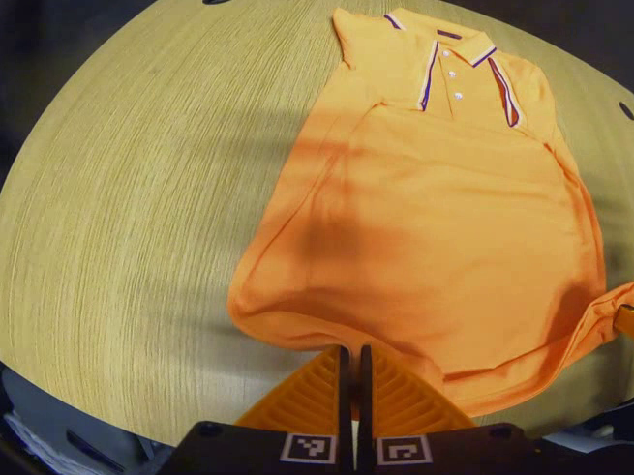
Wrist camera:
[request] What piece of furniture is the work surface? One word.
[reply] Table
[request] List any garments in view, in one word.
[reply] Shirt
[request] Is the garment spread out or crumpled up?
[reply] It is mostly spread out flat, with its bottom edge lifted and creased.
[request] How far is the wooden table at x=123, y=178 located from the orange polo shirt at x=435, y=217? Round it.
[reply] 28 centimeters
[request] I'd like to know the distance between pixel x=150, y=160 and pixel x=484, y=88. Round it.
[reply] 39 centimeters
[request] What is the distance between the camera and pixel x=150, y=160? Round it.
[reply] 25 centimeters
